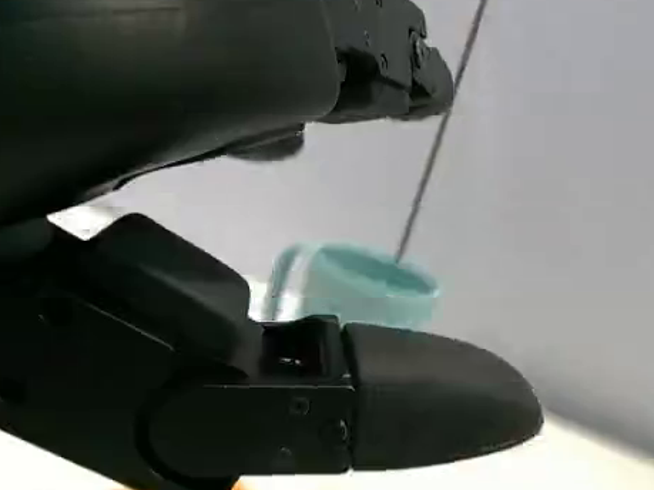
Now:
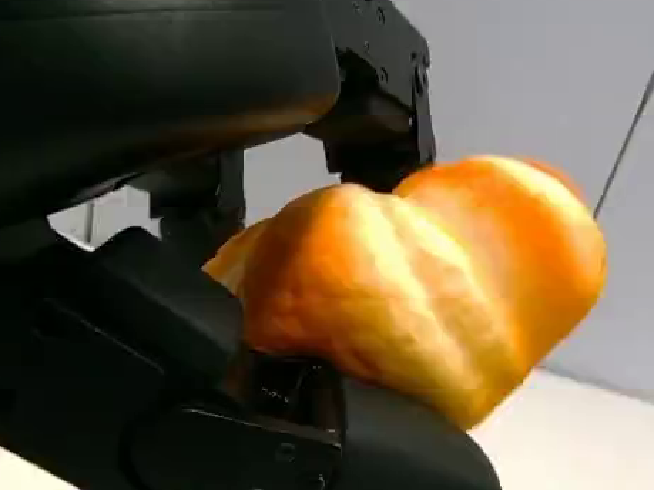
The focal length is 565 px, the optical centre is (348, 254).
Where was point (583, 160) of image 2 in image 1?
out of view
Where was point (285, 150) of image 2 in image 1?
[592, 270]
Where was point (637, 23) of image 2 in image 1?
out of view
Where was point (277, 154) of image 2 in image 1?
[582, 273]
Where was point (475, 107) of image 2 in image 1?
out of view
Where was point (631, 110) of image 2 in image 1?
out of view
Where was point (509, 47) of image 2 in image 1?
out of view
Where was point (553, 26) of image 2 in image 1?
out of view
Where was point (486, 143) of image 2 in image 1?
out of view
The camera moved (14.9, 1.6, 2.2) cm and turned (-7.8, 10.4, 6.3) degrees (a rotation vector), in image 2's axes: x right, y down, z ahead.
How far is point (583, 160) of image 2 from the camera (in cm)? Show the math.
Match in image 1: out of view, so can't triangulate
Estimated depth ≈ 38.5 cm
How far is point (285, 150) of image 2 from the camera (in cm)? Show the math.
Match in image 1: (592, 270)
Lens distortion: small
Without the rotation = (592, 270) rotated by (7.8, -10.4, -6.3) degrees = (476, 174)
Disparity in x = 476 - 285 = 191 px
Pixels from centre = 476 - 348 = 128 px
Depth = (focal length * move right - pixels from centre * move ahead) / disparity = (565 * 14.9 - 128 * 2.2) / 191 = (8418.5 - 281.6) / 191 = 8136.9 / 191 = 42.6 cm
